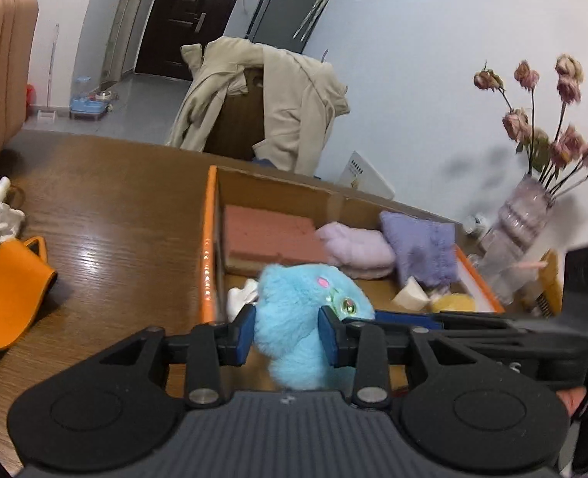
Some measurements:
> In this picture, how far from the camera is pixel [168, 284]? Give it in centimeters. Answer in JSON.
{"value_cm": 22.5}
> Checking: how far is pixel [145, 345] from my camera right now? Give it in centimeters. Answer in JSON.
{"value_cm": 7.8}
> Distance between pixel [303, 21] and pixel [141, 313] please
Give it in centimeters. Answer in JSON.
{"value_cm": 288.8}
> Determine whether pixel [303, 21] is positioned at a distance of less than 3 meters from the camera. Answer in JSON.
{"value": true}
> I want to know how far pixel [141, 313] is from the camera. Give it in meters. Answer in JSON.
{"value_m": 0.194}
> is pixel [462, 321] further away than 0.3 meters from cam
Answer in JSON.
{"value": false}
